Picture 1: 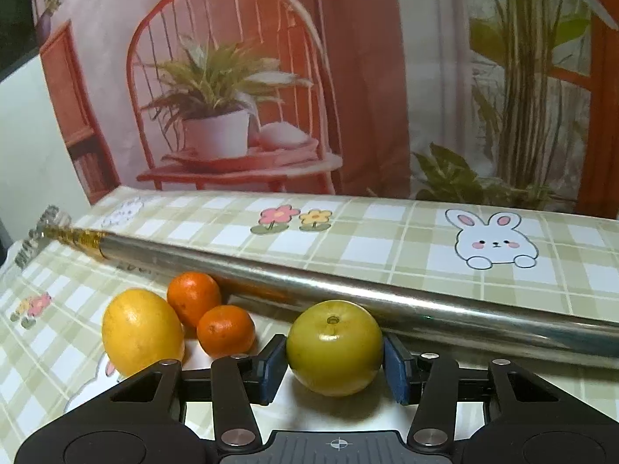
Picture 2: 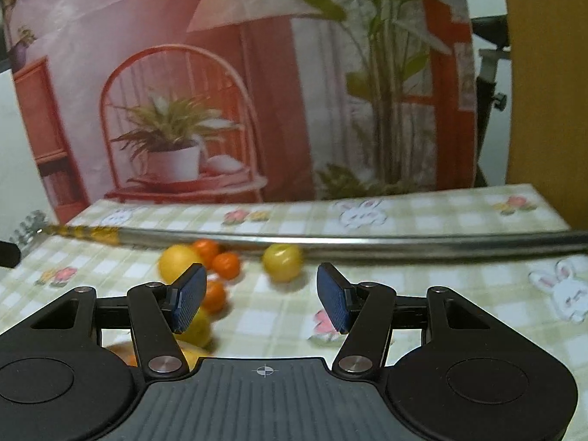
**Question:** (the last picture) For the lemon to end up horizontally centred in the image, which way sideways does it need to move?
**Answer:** right

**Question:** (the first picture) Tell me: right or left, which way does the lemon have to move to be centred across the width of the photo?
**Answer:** right

